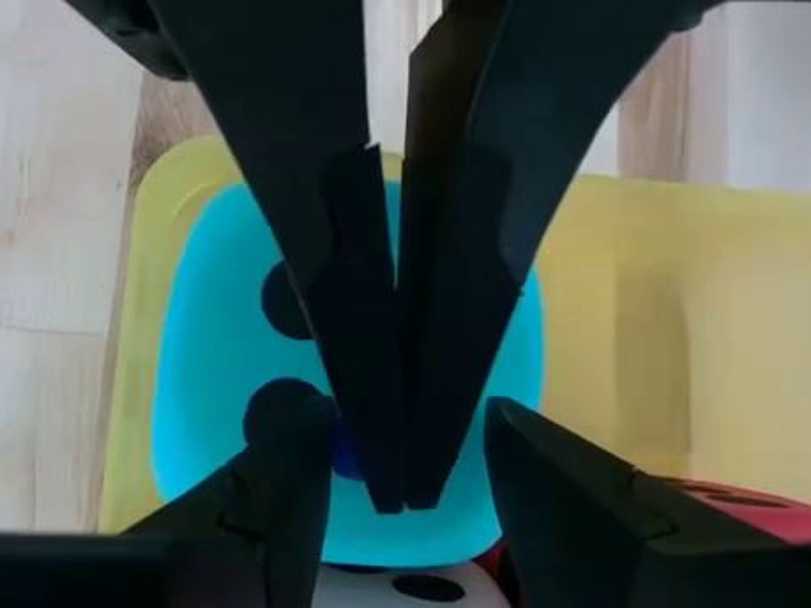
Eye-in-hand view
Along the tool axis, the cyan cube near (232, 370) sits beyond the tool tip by 0.2 inches.
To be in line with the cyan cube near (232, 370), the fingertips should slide 1.4 inches to the left.
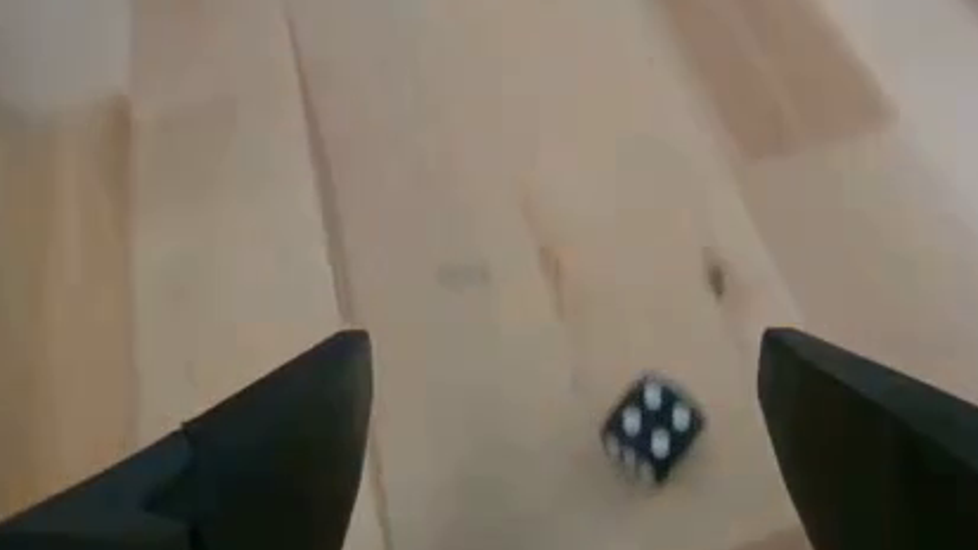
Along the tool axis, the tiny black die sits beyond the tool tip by 0.9 inches.
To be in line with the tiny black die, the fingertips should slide 0.6 inches to the right.
